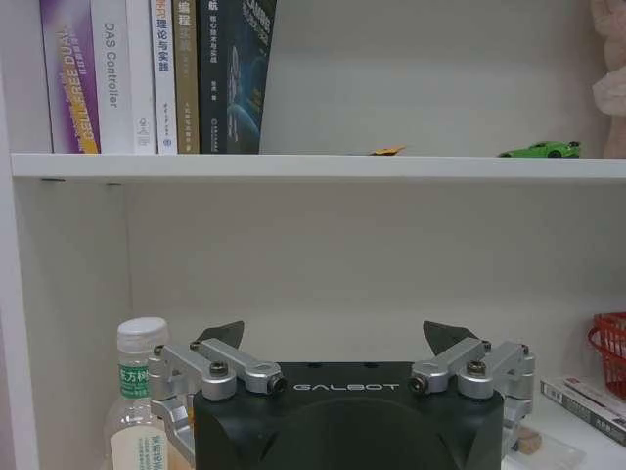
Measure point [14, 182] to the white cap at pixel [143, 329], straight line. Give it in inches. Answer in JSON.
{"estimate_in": 6}
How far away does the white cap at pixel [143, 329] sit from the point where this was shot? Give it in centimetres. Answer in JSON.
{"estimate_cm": 32}
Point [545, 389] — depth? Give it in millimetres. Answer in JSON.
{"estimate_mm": 594}
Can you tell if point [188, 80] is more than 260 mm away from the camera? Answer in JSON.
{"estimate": true}
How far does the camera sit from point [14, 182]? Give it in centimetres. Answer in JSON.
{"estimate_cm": 30}
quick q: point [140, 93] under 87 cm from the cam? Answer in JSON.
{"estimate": true}
